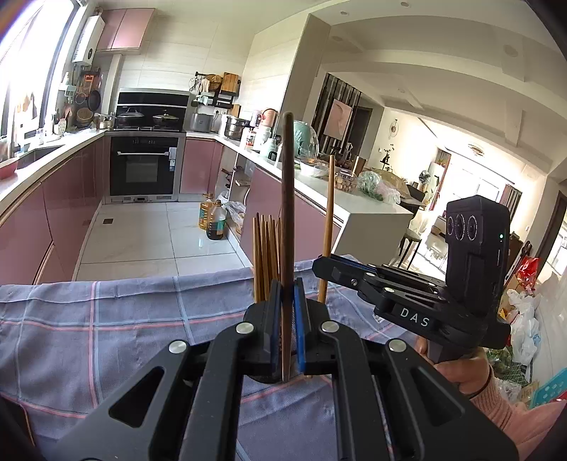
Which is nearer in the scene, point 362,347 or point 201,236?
point 362,347

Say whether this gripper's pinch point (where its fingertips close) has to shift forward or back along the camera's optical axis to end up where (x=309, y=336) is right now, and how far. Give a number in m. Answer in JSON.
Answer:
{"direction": "back", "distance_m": 0.054}

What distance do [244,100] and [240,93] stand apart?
0.652 feet

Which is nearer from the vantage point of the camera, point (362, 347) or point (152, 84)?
point (362, 347)

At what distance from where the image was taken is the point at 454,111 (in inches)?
97.29

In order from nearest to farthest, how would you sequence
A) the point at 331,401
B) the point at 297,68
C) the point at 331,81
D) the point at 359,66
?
the point at 331,401 < the point at 297,68 < the point at 359,66 < the point at 331,81

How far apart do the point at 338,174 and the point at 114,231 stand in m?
1.822

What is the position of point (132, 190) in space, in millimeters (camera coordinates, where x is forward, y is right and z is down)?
(1886, -1630, -419)

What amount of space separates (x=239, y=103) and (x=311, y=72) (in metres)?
1.145

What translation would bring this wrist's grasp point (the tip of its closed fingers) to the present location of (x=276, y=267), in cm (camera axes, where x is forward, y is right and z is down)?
(14.2, -1.0, 1.3)

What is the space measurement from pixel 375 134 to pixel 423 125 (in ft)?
6.486

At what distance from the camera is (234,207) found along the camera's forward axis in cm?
175.2

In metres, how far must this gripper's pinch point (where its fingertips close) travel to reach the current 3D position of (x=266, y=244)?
0.146

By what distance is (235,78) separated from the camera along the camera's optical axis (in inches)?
89.21

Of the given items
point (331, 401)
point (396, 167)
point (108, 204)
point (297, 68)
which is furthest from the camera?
point (396, 167)

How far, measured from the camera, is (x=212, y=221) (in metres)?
1.781

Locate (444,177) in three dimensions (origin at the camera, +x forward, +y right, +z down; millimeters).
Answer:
(5118, 4746, -1565)

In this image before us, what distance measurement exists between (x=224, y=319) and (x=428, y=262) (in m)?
4.253

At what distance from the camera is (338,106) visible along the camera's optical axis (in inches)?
129.85

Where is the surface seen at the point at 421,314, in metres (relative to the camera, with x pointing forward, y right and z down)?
(0.099, 0.077, 0.048)

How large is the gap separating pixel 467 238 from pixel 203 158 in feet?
7.901

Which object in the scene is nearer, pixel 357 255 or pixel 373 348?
pixel 373 348

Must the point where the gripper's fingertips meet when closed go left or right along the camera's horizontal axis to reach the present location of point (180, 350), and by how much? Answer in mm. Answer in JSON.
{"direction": "left", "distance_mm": 37}

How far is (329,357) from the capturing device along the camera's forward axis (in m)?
0.067

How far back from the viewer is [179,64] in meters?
1.818

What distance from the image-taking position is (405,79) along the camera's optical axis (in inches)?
90.68

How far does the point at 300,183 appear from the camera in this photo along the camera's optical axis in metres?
0.987
